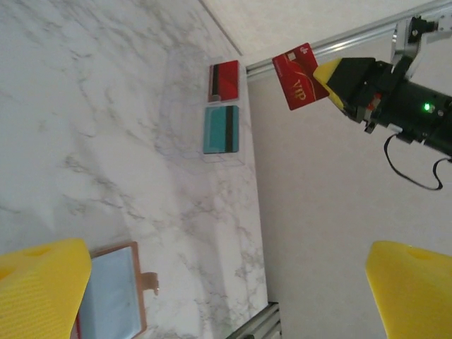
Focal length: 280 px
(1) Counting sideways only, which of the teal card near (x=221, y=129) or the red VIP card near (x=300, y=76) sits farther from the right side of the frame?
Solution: the teal card
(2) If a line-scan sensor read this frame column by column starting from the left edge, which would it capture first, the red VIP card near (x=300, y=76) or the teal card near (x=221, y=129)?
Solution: the teal card
